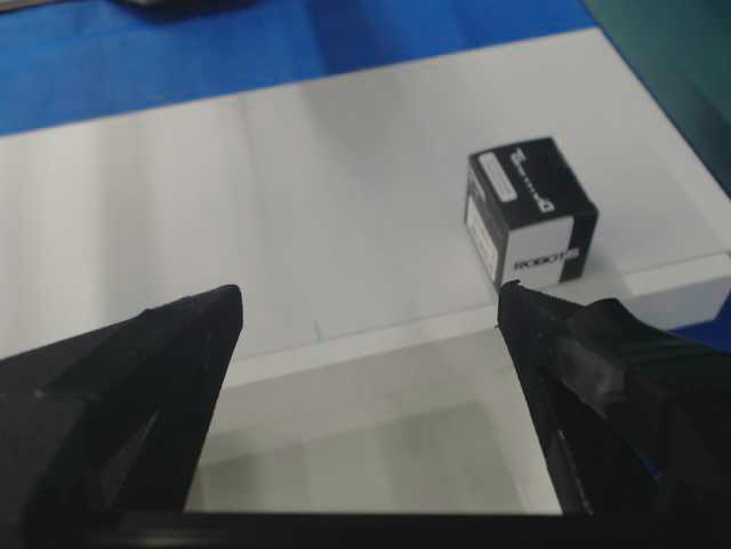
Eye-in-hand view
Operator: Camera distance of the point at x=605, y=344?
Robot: 11.1 cm
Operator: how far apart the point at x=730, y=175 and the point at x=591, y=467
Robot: 49.6 cm
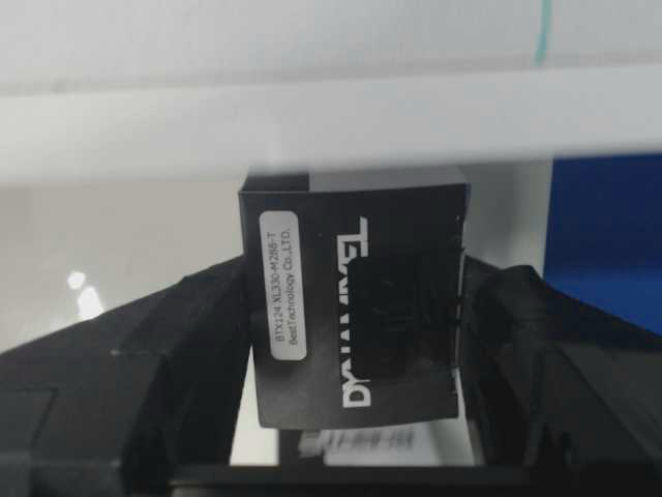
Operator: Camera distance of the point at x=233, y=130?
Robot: 11.7 cm
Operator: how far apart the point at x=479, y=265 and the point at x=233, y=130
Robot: 5.8 cm
